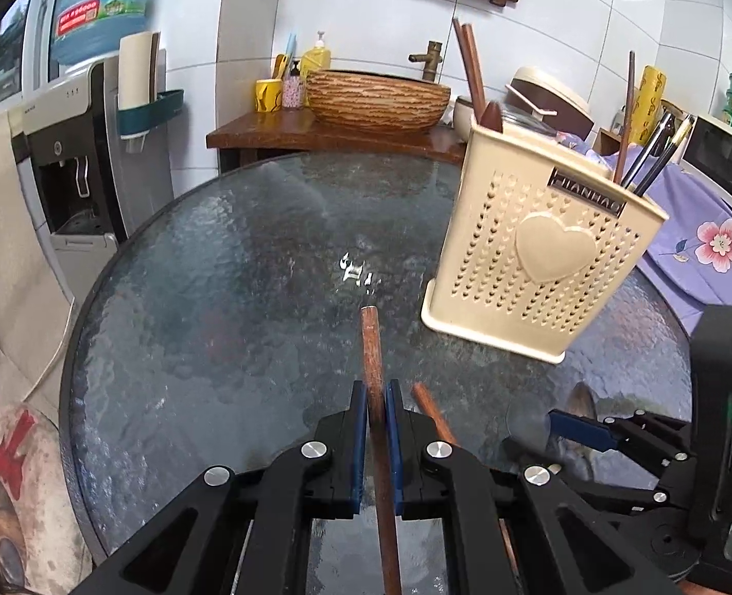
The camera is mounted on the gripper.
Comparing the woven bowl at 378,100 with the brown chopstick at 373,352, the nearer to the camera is the brown chopstick.
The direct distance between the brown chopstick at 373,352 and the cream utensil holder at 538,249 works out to 4.9 in.
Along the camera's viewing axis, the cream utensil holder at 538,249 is 6.9 in out.
